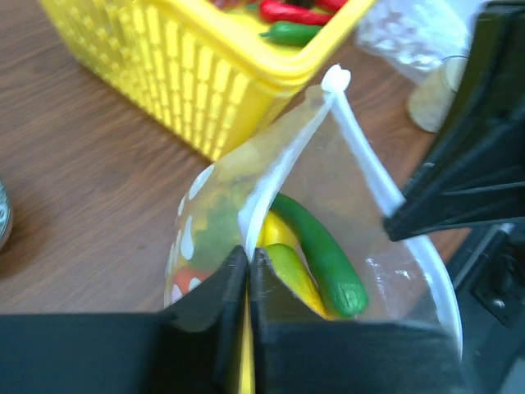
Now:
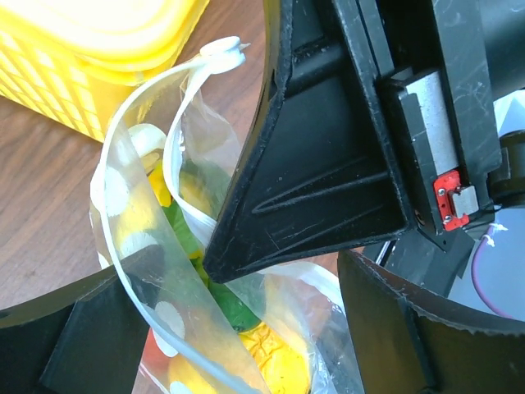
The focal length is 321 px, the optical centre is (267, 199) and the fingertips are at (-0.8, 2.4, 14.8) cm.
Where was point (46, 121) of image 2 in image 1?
[179, 142]
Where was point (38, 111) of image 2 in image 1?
[178, 132]
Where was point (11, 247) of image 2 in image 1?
[134, 224]
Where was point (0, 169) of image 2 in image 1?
[142, 169]
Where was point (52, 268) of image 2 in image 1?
[156, 246]
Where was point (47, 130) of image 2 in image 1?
[178, 148]
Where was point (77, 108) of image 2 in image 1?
[215, 125]
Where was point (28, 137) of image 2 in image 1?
[165, 151]
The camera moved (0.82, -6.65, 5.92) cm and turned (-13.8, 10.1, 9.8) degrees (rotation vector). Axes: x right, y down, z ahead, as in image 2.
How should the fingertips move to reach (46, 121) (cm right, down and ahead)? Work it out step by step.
Match in image 1: (179, 142)
Lens distortion: small
With the camera's turn undone = (179, 142) rotated by (13.8, -10.1, -9.8) degrees = (88, 74)
Parallax in y = 74 − 121 = -47 px
Pixels from centre = 74 − 199 = -125 px
Depth = (focal length × move down − pixels from centre × move ahead) ÷ parallax = (321 × (-6.65) − (-125) × 5.92) ÷ (-47) = (-2134.65 − (-740)) ÷ (-47) = -1394.65 ÷ (-47) = 29.7 cm
Right of the camera ≈ -20.8 cm
Down from the camera ≈ -7.3 cm
Offset = (right, down, depth) − fingertips = (-20.8, -7.3, 29.7) − (-0.8, 2.4, 14.8) = (-20.0, -9.7, 14.9) cm
Would closing now pinch that exact spot? no
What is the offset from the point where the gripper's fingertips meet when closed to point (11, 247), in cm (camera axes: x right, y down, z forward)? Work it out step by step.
Match in image 1: (134, 224)
Lens distortion: small
With the camera's turn undone = (134, 224) rotated by (13.8, -10.1, -9.8) degrees = (62, 175)
Parallax in y = 175 − 247 = -72 px
Pixels from centre = 175 − 199 = -24 px
Depth = (focal length × move down − pixels from centre × move ahead) ÷ parallax = (321 × (-6.65) − (-24) × 5.92) ÷ (-72) = (-2134.65 − (-142.08)) ÷ (-72) = -1992.57 ÷ (-72) = 27.7 cm
Right of the camera ≈ -22.5 cm
Down from the camera ≈ 4.2 cm
Offset = (right, down, depth) − fingertips = (-22.5, 4.2, 27.7) − (-0.8, 2.4, 14.8) = (-21.7, 1.8, 12.9) cm
Would closing now pinch that exact spot? no
